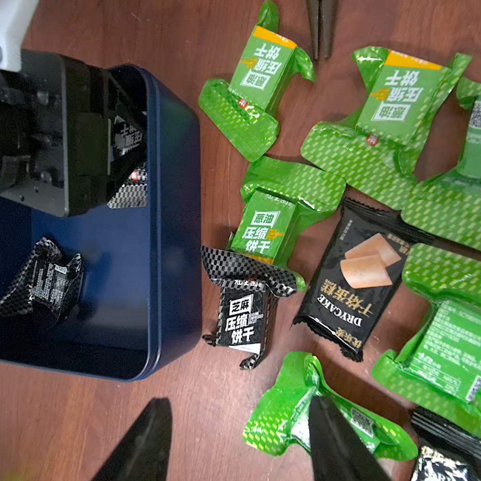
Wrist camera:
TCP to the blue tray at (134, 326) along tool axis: 13.1cm.
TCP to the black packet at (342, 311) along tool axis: 8.0cm.
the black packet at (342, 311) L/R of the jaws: Right.
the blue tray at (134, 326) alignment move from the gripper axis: 9.2cm to the left, 7.7cm down.
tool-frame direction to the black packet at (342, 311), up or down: Down.
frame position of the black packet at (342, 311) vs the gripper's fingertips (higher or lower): Higher.
